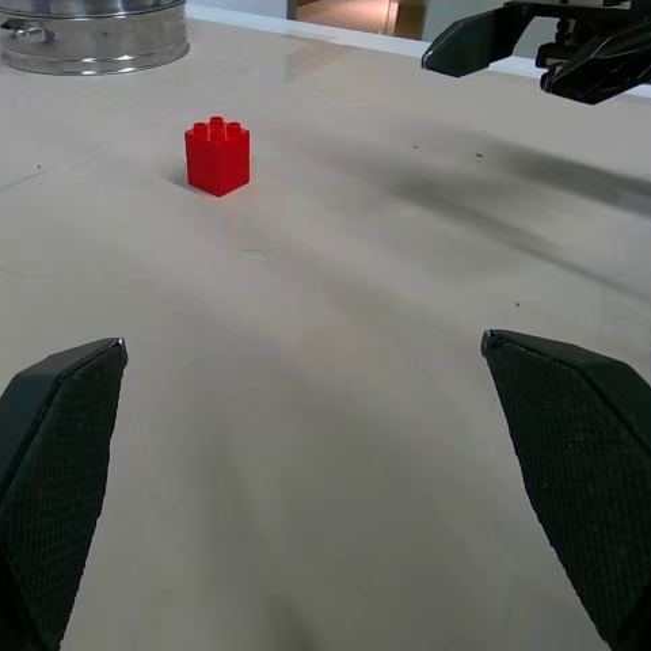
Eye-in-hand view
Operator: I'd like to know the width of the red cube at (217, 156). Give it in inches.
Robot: Approximately 1.6 inches.
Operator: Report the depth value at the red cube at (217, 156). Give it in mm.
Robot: Approximately 331 millimeters.
